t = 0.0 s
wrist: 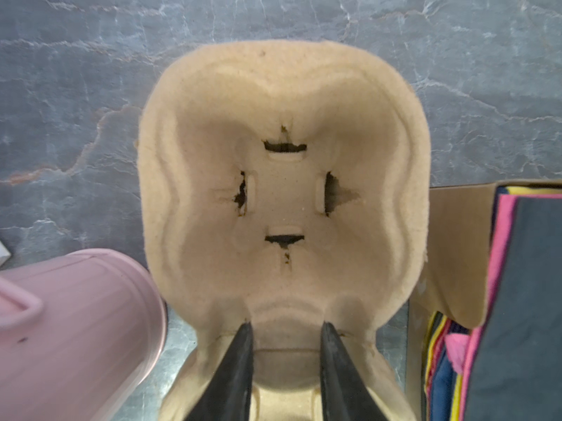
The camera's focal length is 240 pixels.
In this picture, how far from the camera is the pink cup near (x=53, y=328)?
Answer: About 9.3 cm
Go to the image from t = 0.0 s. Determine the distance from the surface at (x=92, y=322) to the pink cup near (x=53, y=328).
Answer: About 1.7 cm
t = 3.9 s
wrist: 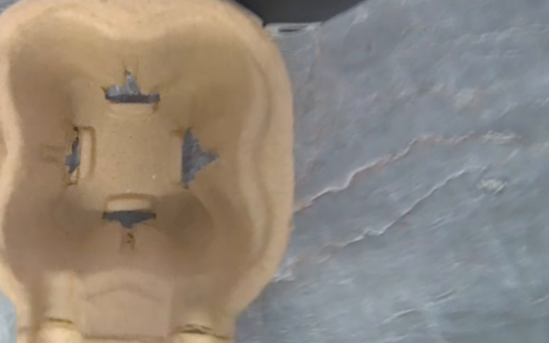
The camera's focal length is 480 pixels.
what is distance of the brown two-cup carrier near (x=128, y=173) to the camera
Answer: About 19.1 cm
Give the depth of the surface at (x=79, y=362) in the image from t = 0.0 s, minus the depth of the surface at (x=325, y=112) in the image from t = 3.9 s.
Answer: -11.9 cm
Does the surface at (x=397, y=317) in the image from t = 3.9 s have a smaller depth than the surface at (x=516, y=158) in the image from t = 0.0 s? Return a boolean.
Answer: False
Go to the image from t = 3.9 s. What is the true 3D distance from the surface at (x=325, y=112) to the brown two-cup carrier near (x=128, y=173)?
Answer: About 8.6 cm
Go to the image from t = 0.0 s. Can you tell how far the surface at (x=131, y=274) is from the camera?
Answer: About 14.7 cm
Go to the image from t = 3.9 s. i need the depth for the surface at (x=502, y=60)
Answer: About 23.8 cm
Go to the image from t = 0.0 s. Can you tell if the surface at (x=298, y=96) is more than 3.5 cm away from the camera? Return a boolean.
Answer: True
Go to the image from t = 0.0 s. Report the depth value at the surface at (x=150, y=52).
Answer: About 15.6 cm
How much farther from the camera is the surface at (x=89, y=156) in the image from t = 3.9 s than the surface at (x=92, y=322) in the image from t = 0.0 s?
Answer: 7.5 cm
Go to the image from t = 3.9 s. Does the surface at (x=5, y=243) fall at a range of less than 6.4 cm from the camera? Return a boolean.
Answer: False
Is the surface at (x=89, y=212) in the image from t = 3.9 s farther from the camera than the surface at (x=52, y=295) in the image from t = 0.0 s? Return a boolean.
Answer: True
